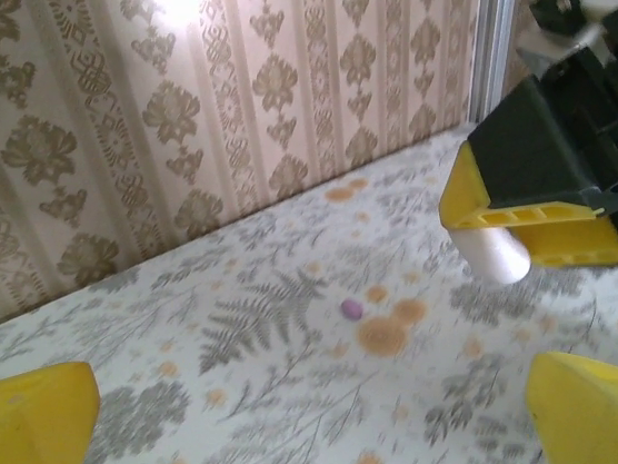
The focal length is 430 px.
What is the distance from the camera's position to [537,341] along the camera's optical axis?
37.6cm

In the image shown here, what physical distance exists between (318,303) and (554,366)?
1.176 feet

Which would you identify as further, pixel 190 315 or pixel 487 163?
pixel 190 315

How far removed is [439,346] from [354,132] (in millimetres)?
387

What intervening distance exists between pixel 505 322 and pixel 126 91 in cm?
44.3

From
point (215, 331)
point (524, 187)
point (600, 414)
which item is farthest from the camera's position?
point (215, 331)

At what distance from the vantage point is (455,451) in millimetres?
305

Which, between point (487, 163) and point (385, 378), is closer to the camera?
point (487, 163)

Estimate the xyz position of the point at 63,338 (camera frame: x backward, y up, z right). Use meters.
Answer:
(-0.428, -0.107, -0.245)

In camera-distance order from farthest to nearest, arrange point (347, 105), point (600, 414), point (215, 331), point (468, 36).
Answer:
point (468, 36)
point (347, 105)
point (215, 331)
point (600, 414)

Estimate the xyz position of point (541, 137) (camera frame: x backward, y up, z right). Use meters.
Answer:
(-0.163, 0.036, 0.088)

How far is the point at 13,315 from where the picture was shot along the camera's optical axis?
18.81 inches

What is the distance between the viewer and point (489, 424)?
318mm

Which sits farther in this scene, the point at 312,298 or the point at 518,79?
the point at 518,79

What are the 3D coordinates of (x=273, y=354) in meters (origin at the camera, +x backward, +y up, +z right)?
(-0.391, -0.109, -0.031)

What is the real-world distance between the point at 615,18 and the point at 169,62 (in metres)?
0.424

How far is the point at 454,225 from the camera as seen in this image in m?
0.198

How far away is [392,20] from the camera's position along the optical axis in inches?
24.58

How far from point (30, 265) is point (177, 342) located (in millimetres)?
200

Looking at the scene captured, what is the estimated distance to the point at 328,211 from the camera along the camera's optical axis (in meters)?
0.582

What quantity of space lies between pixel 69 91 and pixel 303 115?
0.294 m

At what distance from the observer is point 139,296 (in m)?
0.472

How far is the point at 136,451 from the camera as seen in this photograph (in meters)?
0.325
